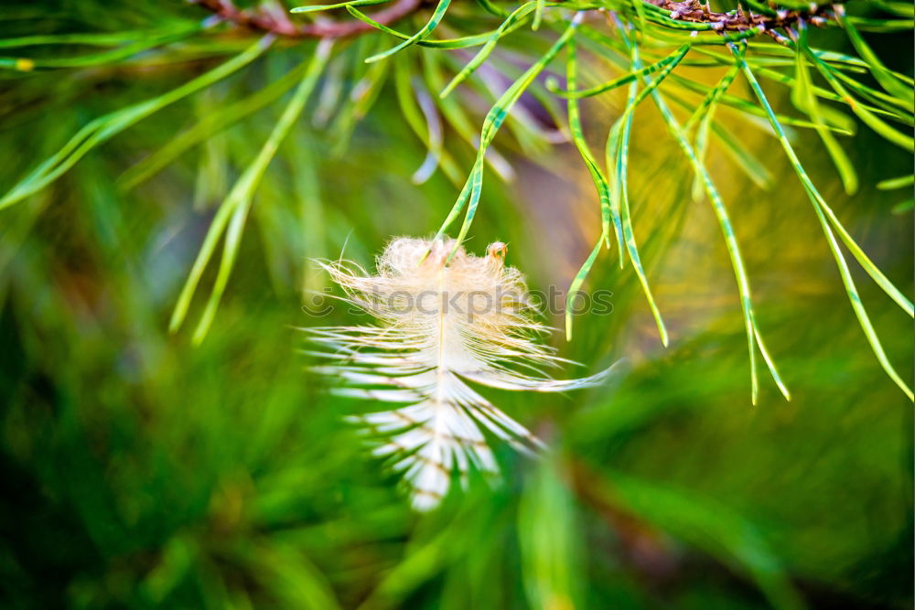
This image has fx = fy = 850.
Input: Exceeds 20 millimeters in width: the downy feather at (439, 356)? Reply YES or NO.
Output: YES
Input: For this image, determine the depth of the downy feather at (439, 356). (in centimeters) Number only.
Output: 14.3
